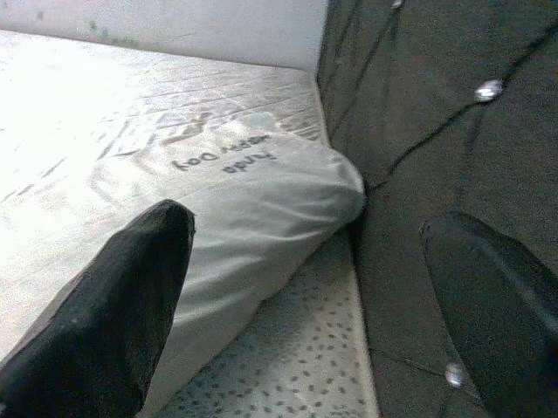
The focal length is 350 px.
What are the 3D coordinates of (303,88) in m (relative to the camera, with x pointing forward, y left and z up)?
(1.180, -0.082, 0.403)

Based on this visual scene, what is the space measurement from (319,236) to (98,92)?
2.725 ft

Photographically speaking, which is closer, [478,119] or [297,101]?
[478,119]

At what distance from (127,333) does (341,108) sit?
2.605ft

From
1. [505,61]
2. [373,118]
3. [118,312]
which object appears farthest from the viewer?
[373,118]

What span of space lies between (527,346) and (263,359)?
41.3 cm

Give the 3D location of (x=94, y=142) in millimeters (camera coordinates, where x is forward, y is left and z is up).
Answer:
(791, 412, 149)

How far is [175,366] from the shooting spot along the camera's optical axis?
343 millimetres

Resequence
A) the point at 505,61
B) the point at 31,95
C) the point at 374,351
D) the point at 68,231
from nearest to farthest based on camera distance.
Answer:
the point at 505,61, the point at 68,231, the point at 374,351, the point at 31,95

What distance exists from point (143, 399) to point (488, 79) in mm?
305

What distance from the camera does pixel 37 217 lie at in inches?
14.80

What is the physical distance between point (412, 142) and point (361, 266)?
217 millimetres

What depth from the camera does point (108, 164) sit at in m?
0.472

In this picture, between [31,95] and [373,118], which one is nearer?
[373,118]

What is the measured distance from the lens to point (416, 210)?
36.4 cm

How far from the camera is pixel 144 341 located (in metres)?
0.073

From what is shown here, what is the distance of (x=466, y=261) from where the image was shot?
82mm

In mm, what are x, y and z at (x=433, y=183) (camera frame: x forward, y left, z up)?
(335, -146, 24)

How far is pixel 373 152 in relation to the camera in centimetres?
53.0

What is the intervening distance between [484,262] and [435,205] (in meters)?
0.270

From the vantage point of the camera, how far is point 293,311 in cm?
49.5

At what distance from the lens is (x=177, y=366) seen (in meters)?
0.344
